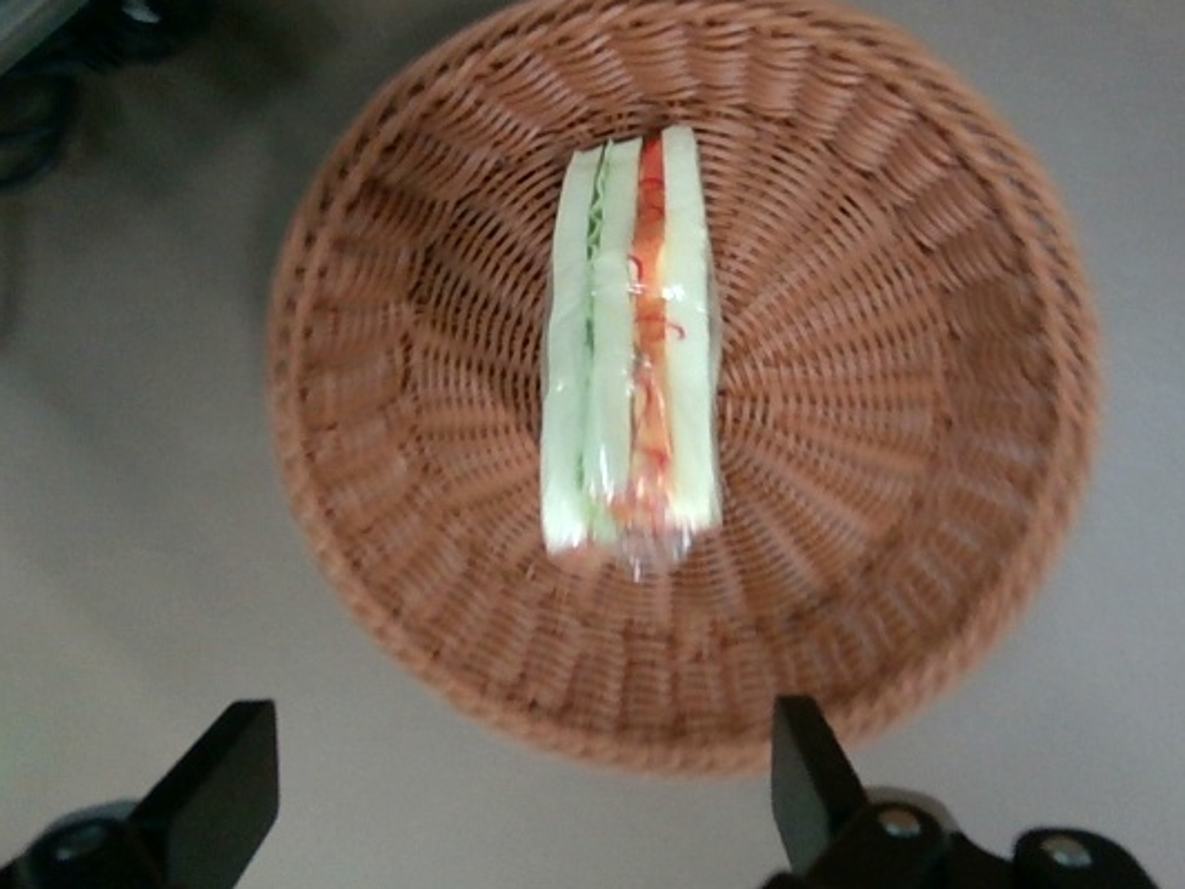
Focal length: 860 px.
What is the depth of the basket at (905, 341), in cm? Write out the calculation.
Physical span ≈ 29.0 cm
Edges: (284, 479), (1078, 264)
Apparent span = √((1078 − 284)² + (479 − 264)²) = 823 px
Distance = focal length × physical span / apparent span = 860 × 29.0 / 823 = 30.3 cm
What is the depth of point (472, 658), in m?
0.343
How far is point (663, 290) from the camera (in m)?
0.270
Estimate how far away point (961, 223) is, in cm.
30.4
